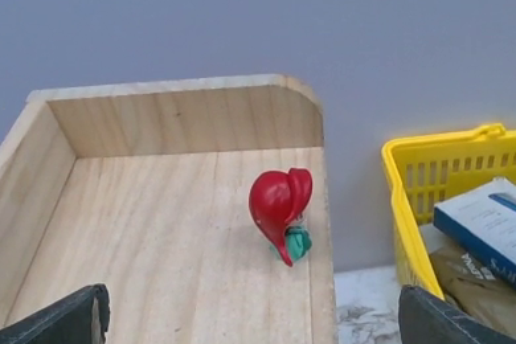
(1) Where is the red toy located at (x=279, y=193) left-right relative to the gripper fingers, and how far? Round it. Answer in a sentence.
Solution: Seen from the wrist camera, the red toy located at (x=279, y=193) is offset from the fingertips by 1 centimeter to the right.
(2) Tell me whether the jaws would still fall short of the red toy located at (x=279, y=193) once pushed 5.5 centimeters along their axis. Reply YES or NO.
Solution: YES.
